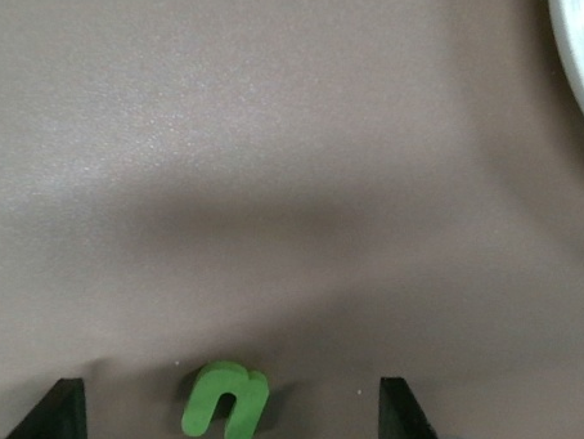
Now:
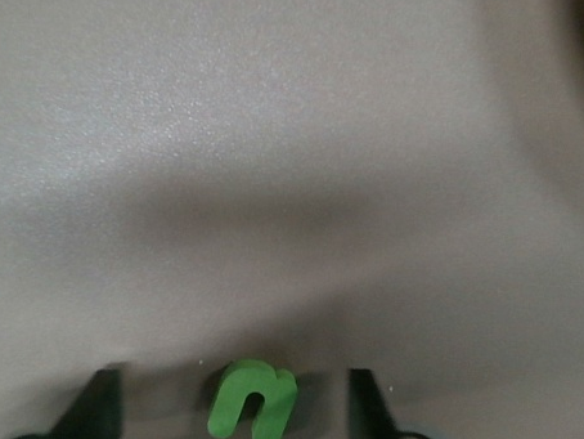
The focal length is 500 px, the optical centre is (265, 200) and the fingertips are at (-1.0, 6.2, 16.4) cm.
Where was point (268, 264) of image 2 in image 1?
[244, 270]
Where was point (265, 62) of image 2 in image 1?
[244, 78]
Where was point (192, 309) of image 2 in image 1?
[170, 312]
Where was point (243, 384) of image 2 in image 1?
[216, 385]
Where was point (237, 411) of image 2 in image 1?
[210, 410]
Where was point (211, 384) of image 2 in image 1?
[186, 384]
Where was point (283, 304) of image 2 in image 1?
[259, 308]
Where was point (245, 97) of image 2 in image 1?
[224, 110]
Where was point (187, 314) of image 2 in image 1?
[164, 317]
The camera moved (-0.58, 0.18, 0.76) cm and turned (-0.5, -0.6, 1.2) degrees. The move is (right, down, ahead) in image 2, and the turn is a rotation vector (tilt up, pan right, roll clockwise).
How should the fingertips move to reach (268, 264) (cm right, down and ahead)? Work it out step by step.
In image 1: (244, 270)
Lens distortion: small
With the camera's turn undone = (244, 270) rotated by (0.5, 0.6, -1.2) degrees = (251, 266)
Parallax in x = 251 - 268 = -17 px
Pixels from centre = 251 - 265 = -14 px
Depth = (focal length × move right - pixels from centre × move ahead) / parallax = (500 × (-0.58) - (-14) × 0.76) / (-17) = (-290 - (-10.64)) / (-17) = -279.36 / (-17) = 16.4 cm
Right of the camera = (x - centre x) × depth / focal length = (268 - 265) × 16.4 / 500 = 0.1 cm
Down from the camera = (y - centre y) × depth / focal length = (264 - 200) × 16.4 / 500 = 2.1 cm
From the fingertips = (right, down, depth) - fingertips = (0.1, 2.1, 16.4) - (-1.0, 6.2, 16.4) = (1.1, -4.1, 0.0) cm
Is that point where the fingertips would close? no
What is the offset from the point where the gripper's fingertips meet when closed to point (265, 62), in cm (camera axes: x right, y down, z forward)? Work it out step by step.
In image 1: (244, 78)
Lens distortion: small
With the camera's turn undone = (244, 78) rotated by (0.5, 0.6, -1.2) degrees = (247, 74)
Parallax in x = 247 - 265 = -18 px
Pixels from centre = 247 - 265 = -18 px
Depth = (focal length × move right - pixels from centre × move ahead) / parallax = (500 × (-0.58) - (-18) × 0.76) / (-18) = (-290 - (-13.68)) / (-18) = -276.32 / (-18) = 15.4 cm
Right of the camera = (x - centre x) × depth / focal length = (265 - 265) × 15.4 / 500 = 0.0 cm
Down from the camera = (y - centre y) × depth / focal length = (62 - 200) × 15.4 / 500 = -4.3 cm
From the fingertips = (right, down, depth) - fingertips = (0.0, -4.3, 15.4) - (-1.0, 6.2, 16.4) = (1.0, -10.5, -1.0) cm
Is that point where the fingertips would close? no
